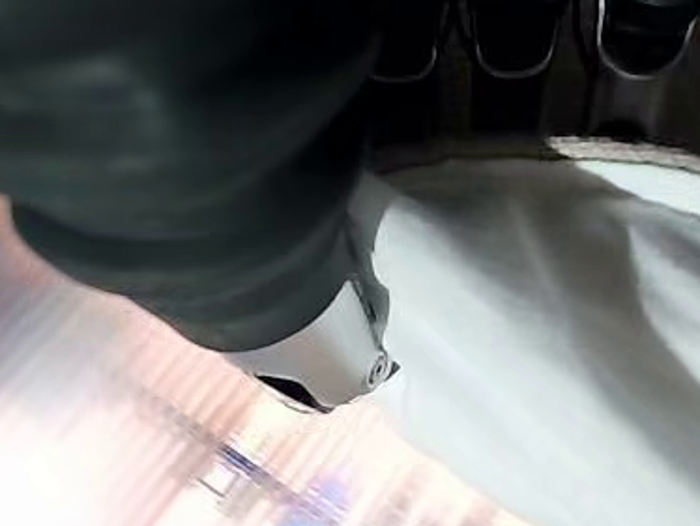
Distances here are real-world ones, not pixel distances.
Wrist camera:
Question: The spot at pixel (111, 126) and the spot at pixel (208, 75): distance? Answer in a sentence.
Answer: Between the spot at pixel (111, 126) and the spot at pixel (208, 75), the distance is 2.0 cm.

Question: For this image, determine the depth of the spot at pixel (12, 29). Answer in a sentence.
Answer: The spot at pixel (12, 29) is at a depth of 10.4 cm.

Question: Looking at this photo, what's the depth of the spot at pixel (111, 126)? Answer in a sentence.
Answer: From where the picture was taken, the spot at pixel (111, 126) is about 11.9 cm away.

Question: Using depth, how far is the spot at pixel (42, 137) from the spot at pixel (107, 53)? Answer in a sentence.
Answer: The estimated distance from the spot at pixel (107, 53) to the spot at pixel (42, 137) is 2.7 cm.

Question: Looking at this photo, what's the depth of the spot at pixel (107, 53)? Answer in a sentence.
Answer: The z-distance from the camera to the spot at pixel (107, 53) is 10.7 cm.

